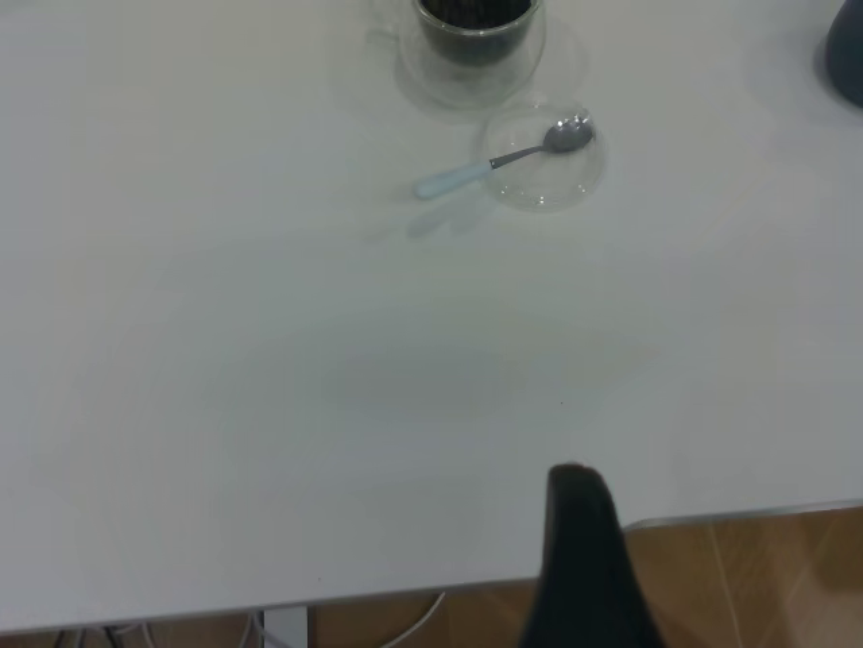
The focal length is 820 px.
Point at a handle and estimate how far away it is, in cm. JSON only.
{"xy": [448, 181], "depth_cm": 55.9}
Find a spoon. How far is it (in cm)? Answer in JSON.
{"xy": [571, 134], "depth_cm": 57.6}
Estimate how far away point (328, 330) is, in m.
0.51
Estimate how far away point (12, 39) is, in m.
0.61
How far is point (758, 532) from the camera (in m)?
1.23
